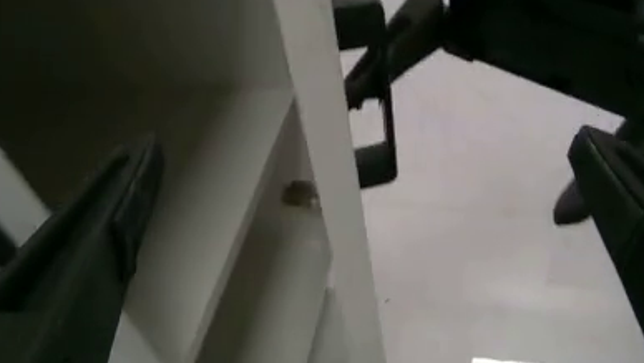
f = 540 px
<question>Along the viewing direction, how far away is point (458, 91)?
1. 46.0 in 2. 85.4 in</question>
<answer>1.</answer>
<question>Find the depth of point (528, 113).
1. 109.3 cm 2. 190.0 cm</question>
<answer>1.</answer>
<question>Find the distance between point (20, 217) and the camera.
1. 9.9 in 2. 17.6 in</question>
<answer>1.</answer>
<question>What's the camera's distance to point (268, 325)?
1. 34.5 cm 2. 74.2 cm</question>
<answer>2.</answer>
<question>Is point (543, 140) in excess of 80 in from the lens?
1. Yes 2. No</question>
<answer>2.</answer>
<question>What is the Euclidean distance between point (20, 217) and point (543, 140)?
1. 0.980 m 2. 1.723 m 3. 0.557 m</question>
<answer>1.</answer>
